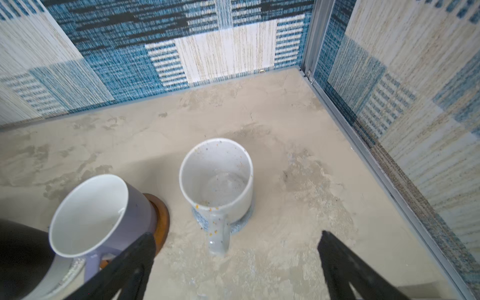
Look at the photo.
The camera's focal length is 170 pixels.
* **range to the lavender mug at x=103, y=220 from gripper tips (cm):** 26
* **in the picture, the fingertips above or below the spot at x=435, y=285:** above
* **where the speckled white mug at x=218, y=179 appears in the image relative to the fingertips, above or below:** above
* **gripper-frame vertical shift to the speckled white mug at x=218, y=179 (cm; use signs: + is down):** 9
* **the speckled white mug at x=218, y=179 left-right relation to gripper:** left
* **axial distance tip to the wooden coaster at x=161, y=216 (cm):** 13
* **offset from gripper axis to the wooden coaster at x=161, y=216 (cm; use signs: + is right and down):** [-12, 12]
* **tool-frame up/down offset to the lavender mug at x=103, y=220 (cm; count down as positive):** 11
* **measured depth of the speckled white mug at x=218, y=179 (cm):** 29
